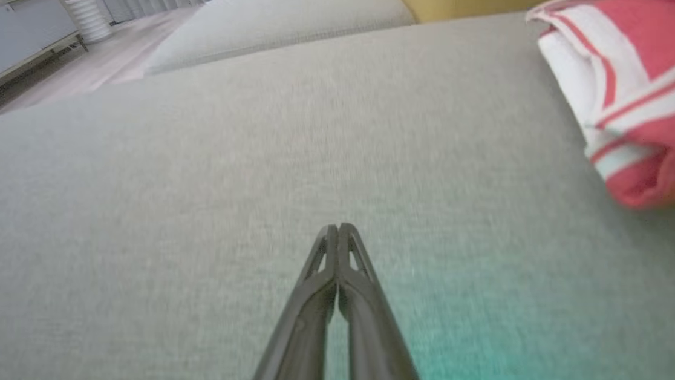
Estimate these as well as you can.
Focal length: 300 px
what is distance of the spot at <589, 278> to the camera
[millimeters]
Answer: 111 mm
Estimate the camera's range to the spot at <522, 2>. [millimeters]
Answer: 450 mm
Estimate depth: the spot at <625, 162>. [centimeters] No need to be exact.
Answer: 11 cm
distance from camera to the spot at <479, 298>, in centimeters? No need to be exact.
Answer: 11 cm
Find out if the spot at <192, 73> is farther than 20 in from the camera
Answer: No
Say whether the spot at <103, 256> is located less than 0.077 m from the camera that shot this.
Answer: No
